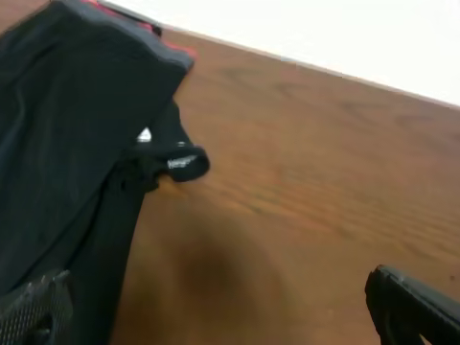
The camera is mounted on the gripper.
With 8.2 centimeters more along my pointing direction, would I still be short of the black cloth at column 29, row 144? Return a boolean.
true
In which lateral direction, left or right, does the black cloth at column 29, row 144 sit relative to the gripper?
Confirmed: left.
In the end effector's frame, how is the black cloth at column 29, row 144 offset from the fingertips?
Go 17.9 centimeters to the left, 3.1 centimeters down and 19.9 centimeters forward.
